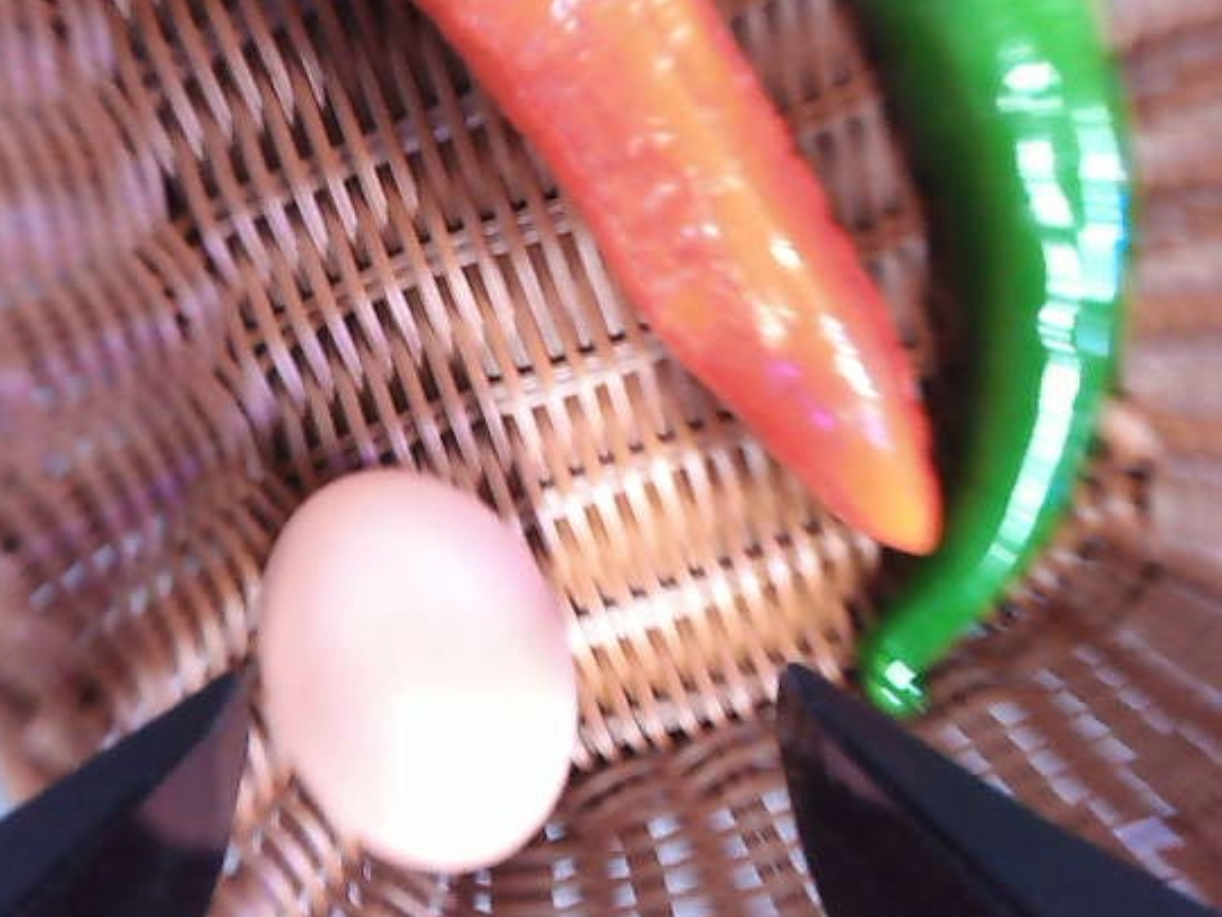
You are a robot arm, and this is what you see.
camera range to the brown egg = 141 mm
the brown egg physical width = 45 mm
